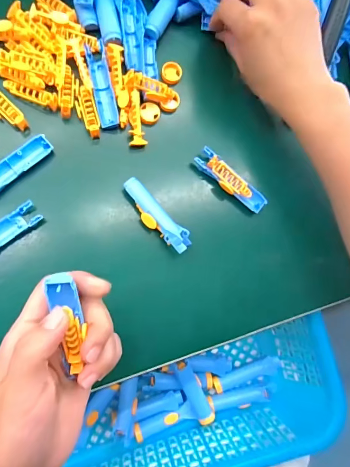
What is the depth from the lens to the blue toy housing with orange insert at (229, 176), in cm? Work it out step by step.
Opposite edges: (199, 155), (261, 209)
Physical size across the line of sight: about 7.7 cm
Size in the image = sqrt((261 - 199)^2 + (209 - 155)^2) = 82 px
Focal length: about 350 px
Depth = focal length * physical size / size in the image = 350 * 7.7 / 82 = 32.9 cm
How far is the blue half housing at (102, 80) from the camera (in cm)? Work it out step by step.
Opposite edges: (87, 45), (106, 129)
Physical size across the line of sight: about 7.8 cm
Size in the image = sqrt((106 - 87)^2 + (129 - 45)^2) = 86 px
Depth = focal length * physical size / size in the image = 350 * 7.8 / 86 = 31.7 cm
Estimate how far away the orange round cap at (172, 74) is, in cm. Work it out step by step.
Opposite edges: (171, 61), (171, 85)
Physical size across the line of sight: about 2.3 cm
Size in the image = 85 - 61 = 24 px
Depth = focal length * physical size / size in the image = 350 * 2.3 / 24 = 33.5 cm
